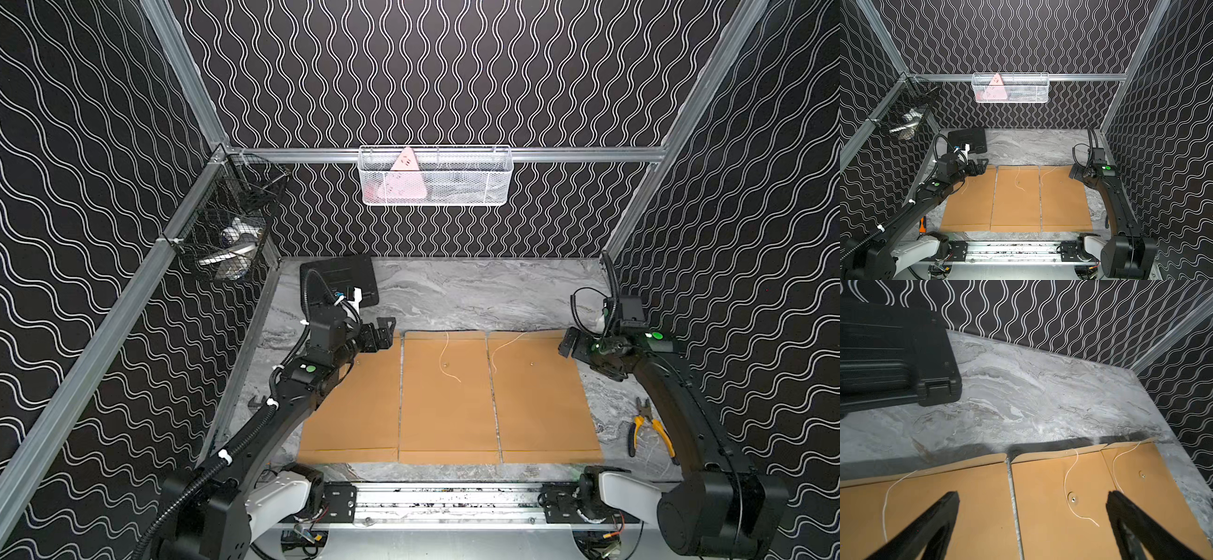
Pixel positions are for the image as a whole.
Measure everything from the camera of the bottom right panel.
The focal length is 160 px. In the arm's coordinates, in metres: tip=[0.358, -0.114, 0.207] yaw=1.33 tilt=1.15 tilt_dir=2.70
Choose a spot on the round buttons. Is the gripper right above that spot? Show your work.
Round buttons: pixel (1073, 500)
Spot straight below the gripper: (983, 523)
Error right in the image ≈ 0.168 m
Error up in the image ≈ 0.039 m
Image right, in the arm's axes = (cos(yaw), sin(yaw)) = (cos(1.33), sin(1.33)) = (0.238, 0.971)
Image up, in the arm's axes = (-sin(yaw), cos(yaw)) = (-0.971, 0.238)
Move = error right × image right + error up × image up = 0.168 × (0.238, 0.971) + 0.039 × (-0.971, 0.238) = (0.002, 0.172) m
Goal = tip + move = (0.358, -0.114) + (0.002, 0.172) = (0.360, 0.058) m
Distance to move = √(0.002² + 0.172²) = 0.172 m
Lined up (within 0.02 m)? 0.172 ≥ 0.02, so no
